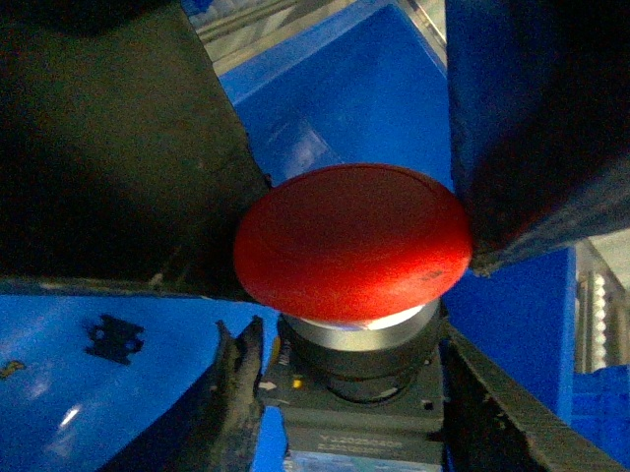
Q1. Is the red mushroom-capped push button at (349, 241) at less than 100 millimeters from the camera? Write 1 for yes and 0 for no.
A1. 1

Q2. Along the viewing direction, how far away is the point at (237, 133)? Give it in millimeters.
A2. 83

Q3. what is distance of the point at (409, 455) to the camera
Give it in millimeters.
A3. 82

Q4. How far apart are the point at (472, 420) and the red mushroom-capped push button at (349, 241) in real space, point to point? Give it in millimeters.
A4. 42

Q5. What's the distance from my viewpoint to the point at (308, 243)? Give it in millimeters.
A5. 65

